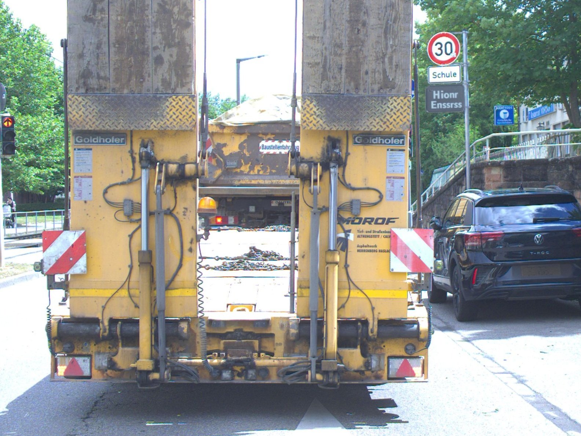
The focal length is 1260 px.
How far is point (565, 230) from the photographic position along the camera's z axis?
14281mm

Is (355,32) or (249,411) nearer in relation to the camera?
(355,32)

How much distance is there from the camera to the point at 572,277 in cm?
1433

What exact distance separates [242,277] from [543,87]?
16.2 meters

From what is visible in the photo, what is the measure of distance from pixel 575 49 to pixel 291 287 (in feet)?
52.0

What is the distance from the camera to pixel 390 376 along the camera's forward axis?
840cm

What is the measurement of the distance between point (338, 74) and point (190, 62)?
958 millimetres

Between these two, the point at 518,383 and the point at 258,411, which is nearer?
the point at 258,411

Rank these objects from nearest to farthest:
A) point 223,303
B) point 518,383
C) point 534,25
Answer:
point 223,303, point 518,383, point 534,25

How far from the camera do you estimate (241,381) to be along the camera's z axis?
8.41 meters

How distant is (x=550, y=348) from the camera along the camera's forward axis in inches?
486

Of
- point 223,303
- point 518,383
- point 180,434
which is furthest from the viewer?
point 518,383

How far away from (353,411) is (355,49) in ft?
8.38

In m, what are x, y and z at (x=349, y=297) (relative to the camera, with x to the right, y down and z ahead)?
(0.39, 0.52, 8.30)

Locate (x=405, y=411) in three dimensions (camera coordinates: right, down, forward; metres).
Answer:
(0.80, 1.34, 8.77)

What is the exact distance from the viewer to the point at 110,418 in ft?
28.2

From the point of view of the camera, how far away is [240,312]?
28.5ft

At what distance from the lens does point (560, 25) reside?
24.6 metres

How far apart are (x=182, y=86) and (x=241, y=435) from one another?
2.26 meters

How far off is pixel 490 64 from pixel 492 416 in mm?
17222

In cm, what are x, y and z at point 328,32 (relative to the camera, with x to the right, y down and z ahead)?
(25, -119, 813)

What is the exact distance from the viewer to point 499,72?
25.4m
